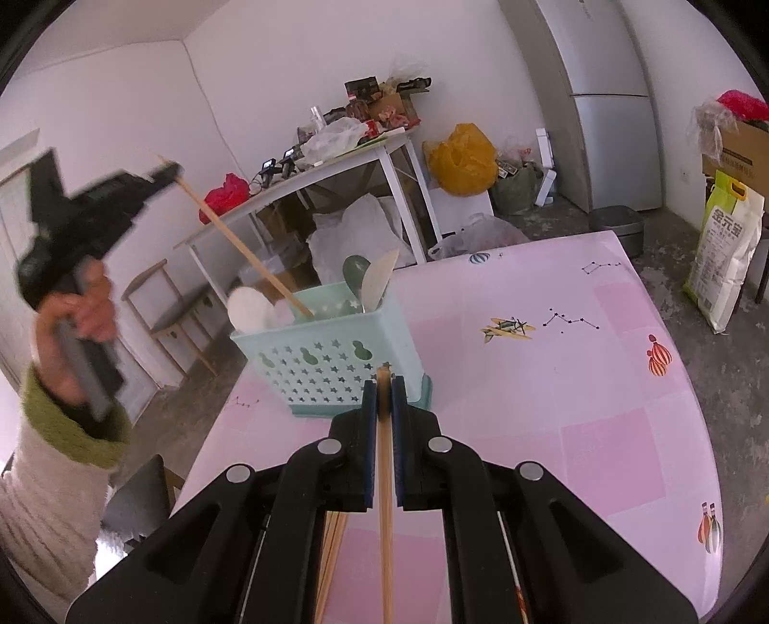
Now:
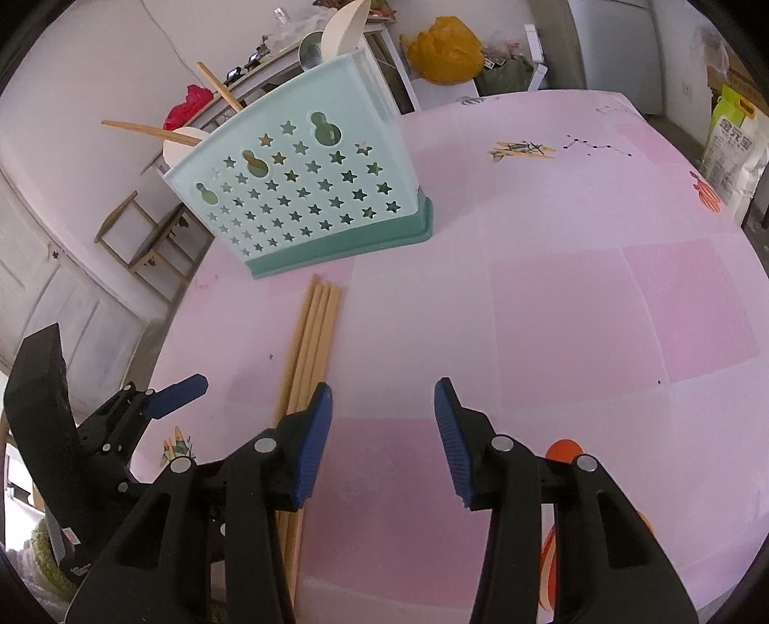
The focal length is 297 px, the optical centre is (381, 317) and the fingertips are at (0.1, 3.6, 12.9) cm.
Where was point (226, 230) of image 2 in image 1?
[277, 383]
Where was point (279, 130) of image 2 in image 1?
[329, 343]
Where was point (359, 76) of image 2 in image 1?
[386, 324]
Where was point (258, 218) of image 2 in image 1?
[305, 384]
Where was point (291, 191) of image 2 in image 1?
[333, 377]
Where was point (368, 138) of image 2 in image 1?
[390, 360]
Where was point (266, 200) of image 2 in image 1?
[313, 377]
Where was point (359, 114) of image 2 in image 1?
[385, 347]
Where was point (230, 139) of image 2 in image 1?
[291, 337]
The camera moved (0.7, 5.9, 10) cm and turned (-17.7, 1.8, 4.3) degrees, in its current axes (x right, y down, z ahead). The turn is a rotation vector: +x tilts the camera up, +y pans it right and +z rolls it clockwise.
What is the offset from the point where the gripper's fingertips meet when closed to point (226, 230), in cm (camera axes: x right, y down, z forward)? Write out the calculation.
Match in image 1: (277, 383)
Lens distortion: too large to triangulate
Depth by eye ≈ 21.7 cm
Right of the camera ≈ -13.0 cm
Down from the camera ≈ -7.3 cm
From the fingertips = (right, down, depth) - fingertips = (-13.0, -7.3, 21.7) - (0.1, 3.6, 12.9) = (-13.1, -10.9, 8.8) cm
Is that point where the fingertips would close? no
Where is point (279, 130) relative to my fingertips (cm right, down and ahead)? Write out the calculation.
Match in image 1: (329, 343)
Lens distortion: too large to triangulate
Depth by eye ≈ 14.1 cm
Right of the camera ≈ -6.0 cm
Down from the camera ≈ -10.9 cm
From the fingertips = (right, down, depth) - fingertips = (-6.0, -10.9, 14.1) - (0.1, 3.6, 12.9) = (-6.1, -14.5, 1.2) cm
Is that point where the fingertips would close? no
